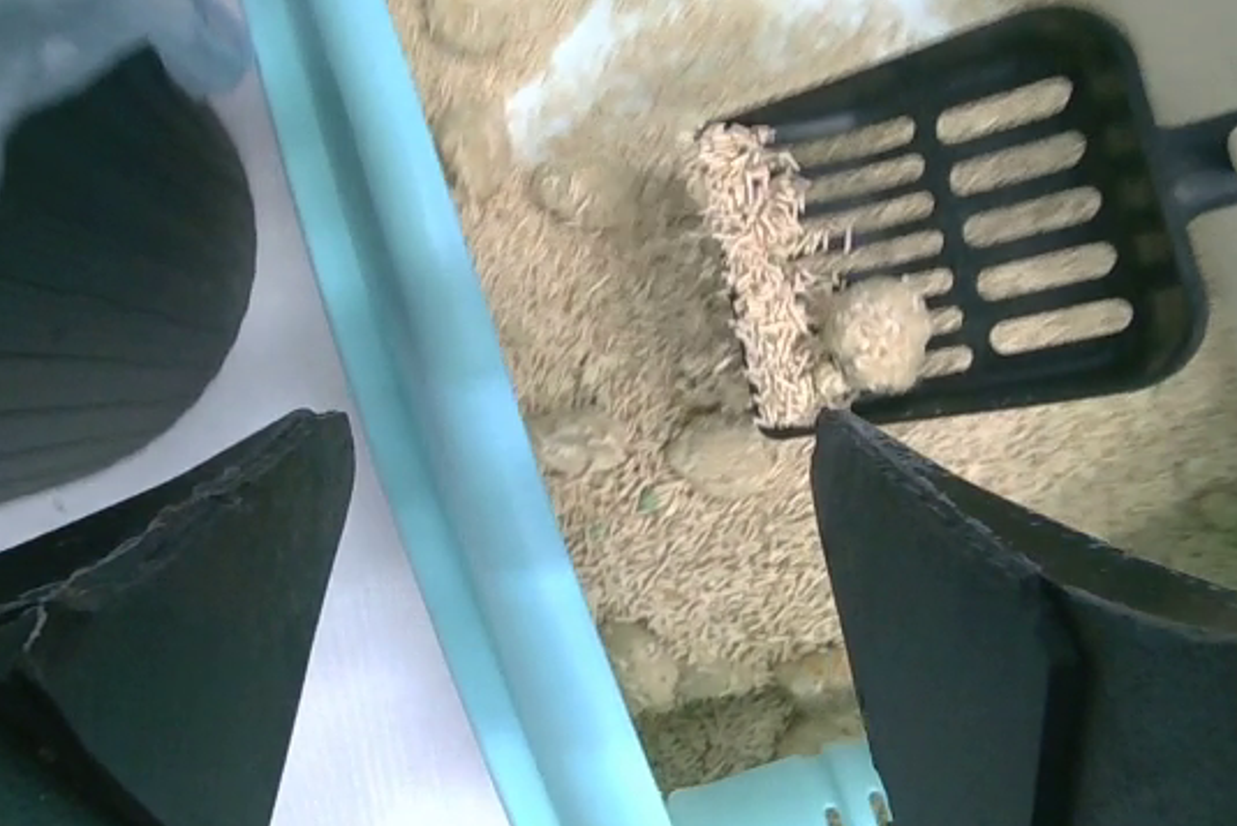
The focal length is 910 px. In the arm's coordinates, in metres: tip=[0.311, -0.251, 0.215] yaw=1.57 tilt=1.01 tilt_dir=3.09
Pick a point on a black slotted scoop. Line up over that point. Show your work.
Black slotted scoop: at (997, 170)
Going straight down, the gripper lands at: (544, 435)
Gap right in the image ~ 0.121 m
Gap up in the image ~ 0.072 m
Image right, in the arm's axes = (cos(yaw), sin(yaw)) = (cos(1.57), sin(1.57)) = (0.001, 1.000)
Image up, in the arm's axes = (-sin(yaw), cos(yaw)) = (-1.000, 0.001)
Move = gap right * image right + gap up * image up = 0.121 * (0.001, 1.000) + 0.072 * (-1.000, 0.001) = (-0.072, 0.121) m
Goal = tip + move = (0.311, -0.251) + (-0.072, 0.121) = (0.239, -0.130) m
Distance to move = sqrt((-0.072)**2 + 0.121**2) = 0.141 m
Lined up before the move (within 0.02 m)? 0.141 >= 0.02, so no
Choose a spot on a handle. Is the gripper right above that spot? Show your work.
Handle: at (1198, 160)
Going straight down, the gripper lands at: (544, 435)
Gap right in the image ~ 0.152 m
Gap up in the image ~ 0.065 m
Image right, in the arm's axes = (cos(yaw), sin(yaw)) = (cos(1.57), sin(1.57)) = (0.001, 1.000)
Image up, in the arm's axes = (-sin(yaw), cos(yaw)) = (-1.000, 0.001)
Move = gap right * image right + gap up * image up = 0.152 * (0.001, 1.000) + 0.065 * (-1.000, 0.001) = (-0.065, 0.152) m
Goal = tip + move = (0.311, -0.251) + (-0.065, 0.152) = (0.246, -0.099) m
Distance to move = sqrt((-0.065)**2 + 0.152**2) = 0.165 m
Lined up (within 0.02 m)? 0.165 >= 0.02, so no
